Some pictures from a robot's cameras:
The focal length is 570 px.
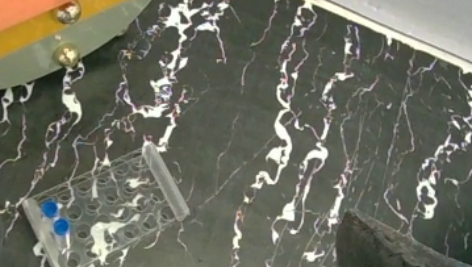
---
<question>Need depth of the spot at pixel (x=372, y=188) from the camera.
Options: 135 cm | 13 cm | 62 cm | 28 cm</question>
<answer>62 cm</answer>
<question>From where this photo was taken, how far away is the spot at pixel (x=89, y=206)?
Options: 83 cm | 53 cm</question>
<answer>53 cm</answer>
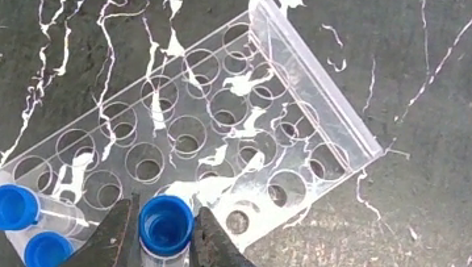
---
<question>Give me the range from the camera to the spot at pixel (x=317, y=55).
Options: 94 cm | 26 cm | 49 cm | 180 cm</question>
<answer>26 cm</answer>
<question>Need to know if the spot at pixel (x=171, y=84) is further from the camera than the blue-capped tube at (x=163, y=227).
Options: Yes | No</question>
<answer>Yes</answer>
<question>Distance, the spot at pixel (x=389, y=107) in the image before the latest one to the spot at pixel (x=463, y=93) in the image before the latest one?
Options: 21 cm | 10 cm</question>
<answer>10 cm</answer>
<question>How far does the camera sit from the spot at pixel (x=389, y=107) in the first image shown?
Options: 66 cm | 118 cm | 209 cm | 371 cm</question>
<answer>66 cm</answer>
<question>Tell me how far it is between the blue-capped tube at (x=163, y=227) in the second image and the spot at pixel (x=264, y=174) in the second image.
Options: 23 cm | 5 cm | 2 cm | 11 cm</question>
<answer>11 cm</answer>
